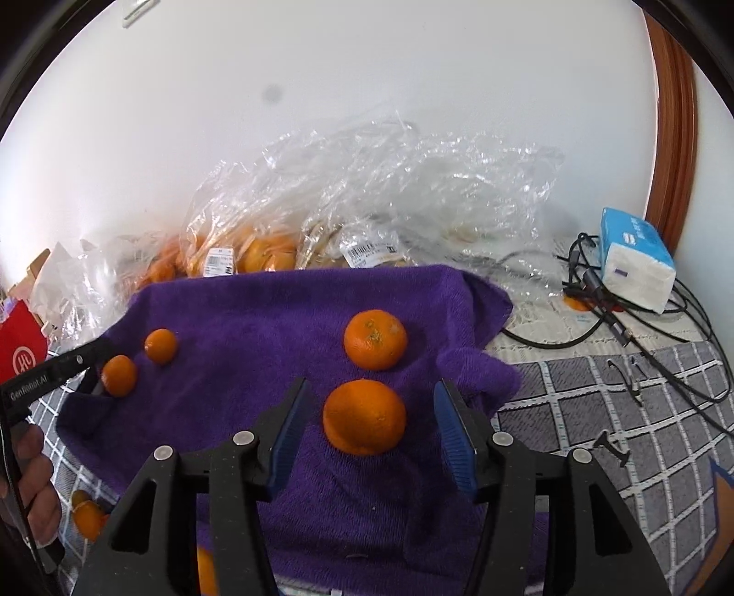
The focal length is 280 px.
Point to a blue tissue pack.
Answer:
[638,262]

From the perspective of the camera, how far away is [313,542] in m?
0.104

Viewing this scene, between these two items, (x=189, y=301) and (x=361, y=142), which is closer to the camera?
(x=189, y=301)

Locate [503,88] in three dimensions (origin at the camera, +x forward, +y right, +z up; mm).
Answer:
(228, 155, 264)

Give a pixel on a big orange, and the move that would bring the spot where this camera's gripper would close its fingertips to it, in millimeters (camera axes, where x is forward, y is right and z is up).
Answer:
(365,416), offset (-5, -4, -12)

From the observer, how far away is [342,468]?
134 mm

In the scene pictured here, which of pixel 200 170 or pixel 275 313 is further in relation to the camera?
pixel 200 170

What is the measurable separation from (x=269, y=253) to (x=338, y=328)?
5.31 inches

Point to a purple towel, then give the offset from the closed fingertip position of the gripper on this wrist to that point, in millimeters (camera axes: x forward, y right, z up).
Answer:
(257,321), offset (105, -102, 28)

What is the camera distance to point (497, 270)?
0.819ft

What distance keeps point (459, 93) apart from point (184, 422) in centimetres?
41.7

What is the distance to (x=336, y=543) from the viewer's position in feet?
0.339

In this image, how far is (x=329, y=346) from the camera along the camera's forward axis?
205 millimetres

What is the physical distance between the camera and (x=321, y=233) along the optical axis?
0.895 feet

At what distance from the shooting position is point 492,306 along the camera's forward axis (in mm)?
208

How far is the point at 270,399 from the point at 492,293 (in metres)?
0.180

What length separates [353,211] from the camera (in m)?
0.276

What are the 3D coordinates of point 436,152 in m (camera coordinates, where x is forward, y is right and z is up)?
(0.236, 0.061, 0.152)

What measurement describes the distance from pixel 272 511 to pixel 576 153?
476mm

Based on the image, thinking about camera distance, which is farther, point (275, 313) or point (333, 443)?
point (275, 313)
